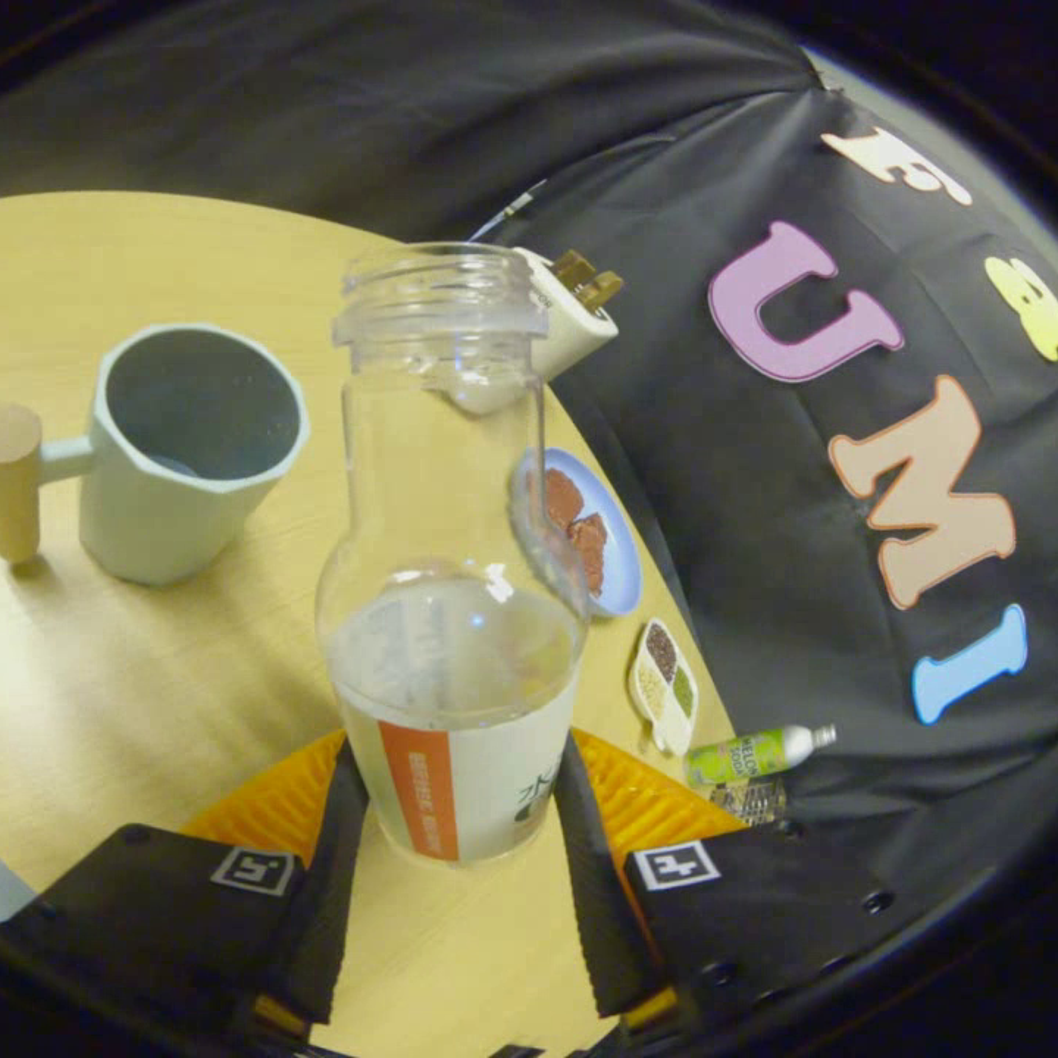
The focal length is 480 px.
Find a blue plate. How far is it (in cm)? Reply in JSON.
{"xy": [614, 600], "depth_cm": 46.7}
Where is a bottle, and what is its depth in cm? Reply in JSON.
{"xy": [451, 582], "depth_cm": 8.5}
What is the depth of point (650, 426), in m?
0.80
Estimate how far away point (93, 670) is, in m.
0.15
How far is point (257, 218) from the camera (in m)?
0.39
